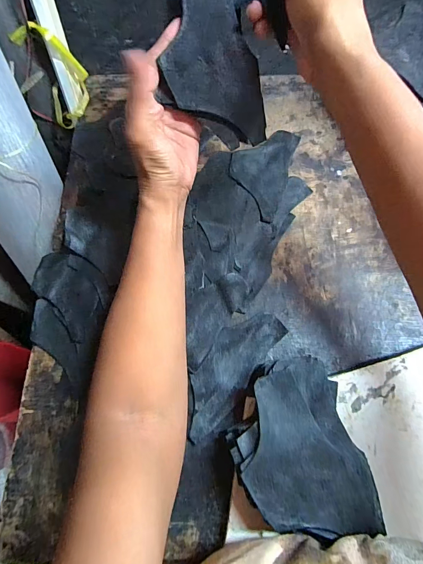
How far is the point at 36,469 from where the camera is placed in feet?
1.091

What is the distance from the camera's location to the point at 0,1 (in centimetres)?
37.3

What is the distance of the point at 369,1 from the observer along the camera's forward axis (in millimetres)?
439

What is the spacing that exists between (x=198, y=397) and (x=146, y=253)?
15.9cm

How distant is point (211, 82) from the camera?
294mm

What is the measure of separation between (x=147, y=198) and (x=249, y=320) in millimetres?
175

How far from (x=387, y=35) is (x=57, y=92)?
445 mm

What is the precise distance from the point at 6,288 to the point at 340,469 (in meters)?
0.631

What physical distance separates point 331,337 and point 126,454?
24.5cm

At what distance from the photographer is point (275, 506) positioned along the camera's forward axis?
0.264 meters

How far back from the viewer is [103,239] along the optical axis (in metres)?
0.403

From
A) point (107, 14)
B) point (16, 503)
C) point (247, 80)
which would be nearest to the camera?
point (247, 80)

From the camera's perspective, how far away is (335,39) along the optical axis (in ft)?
0.709

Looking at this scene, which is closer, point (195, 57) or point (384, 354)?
point (195, 57)

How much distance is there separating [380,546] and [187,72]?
410 millimetres

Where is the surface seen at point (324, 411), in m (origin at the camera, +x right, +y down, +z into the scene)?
(0.098, 0.112, 0.285)

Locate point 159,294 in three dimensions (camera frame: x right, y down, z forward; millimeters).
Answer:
(-49, 12, 306)

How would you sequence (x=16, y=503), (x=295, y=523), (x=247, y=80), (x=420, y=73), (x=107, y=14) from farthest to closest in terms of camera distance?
(x=107, y=14) > (x=420, y=73) > (x=16, y=503) > (x=247, y=80) > (x=295, y=523)

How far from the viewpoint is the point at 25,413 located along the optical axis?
0.349 m

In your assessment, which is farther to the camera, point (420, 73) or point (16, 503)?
point (420, 73)

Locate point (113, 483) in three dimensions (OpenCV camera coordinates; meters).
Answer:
(-0.068, 0.139, 0.232)

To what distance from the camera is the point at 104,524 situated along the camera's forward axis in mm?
210
